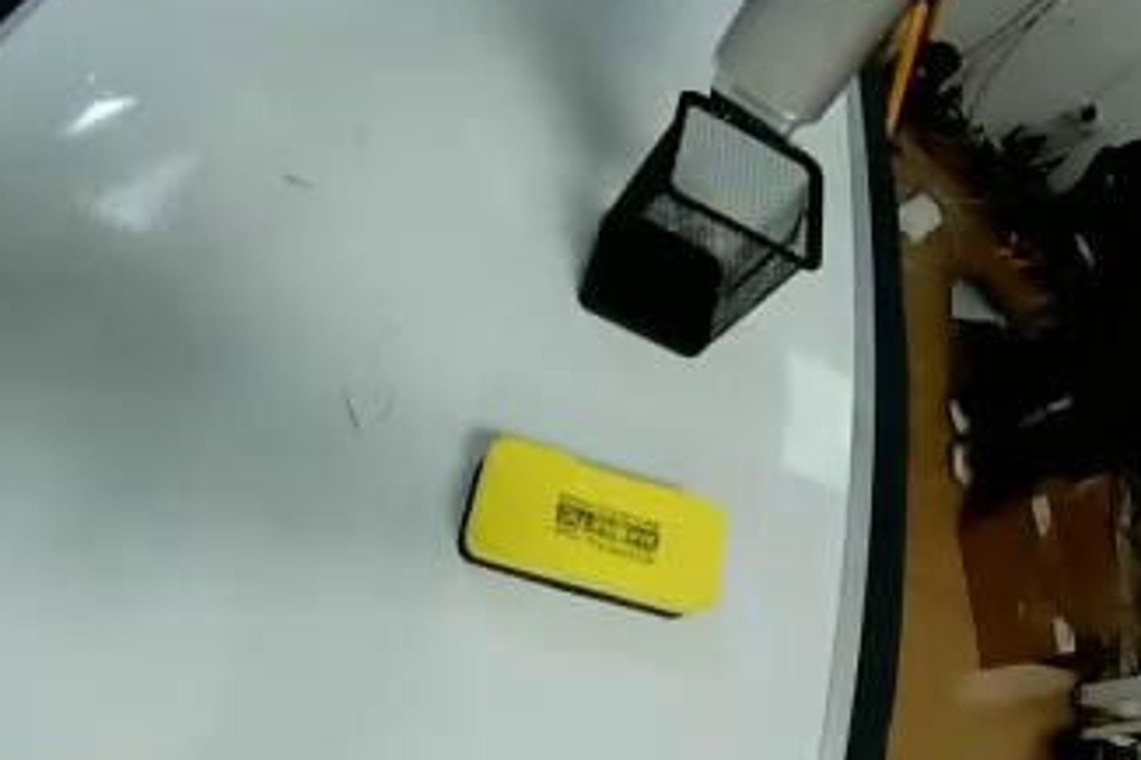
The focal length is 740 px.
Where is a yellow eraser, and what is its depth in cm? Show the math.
Location: (586, 527)
Edge pixels: (583, 589), (615, 474)
Apparent size = sqrt((615 - 583)**2 + (589 - 474)**2) = 119 px
Actual size ~ 5.0 cm
Depth = focal length * actual size / apparent size = 740 * 5.0 / 119 = 31.1 cm
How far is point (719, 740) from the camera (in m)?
0.31
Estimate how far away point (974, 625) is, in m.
1.47
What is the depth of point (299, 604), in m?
0.27
